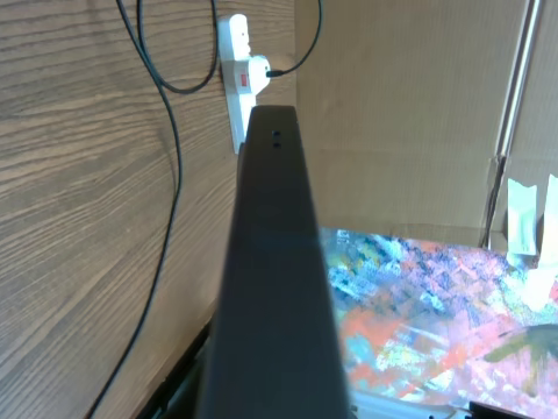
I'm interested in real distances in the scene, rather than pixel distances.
spatial distance the spot at pixel (534, 177) to the spot at pixel (344, 91): 17 inches
spatial distance the spot at pixel (393, 288) to the spot at pixel (194, 197): 28 inches
spatial distance the spot at pixel (95, 84) to the spot at pixel (535, 165): 33 inches
the spot at pixel (194, 197) distance to camera: 20 inches
farther from viewpoint the spot at pixel (393, 288) vs the spot at pixel (344, 91): the spot at pixel (393, 288)
farther of the spot at pixel (535, 165) and the spot at pixel (95, 84): the spot at pixel (535, 165)
the spot at pixel (312, 72) depth estimate: 34 inches
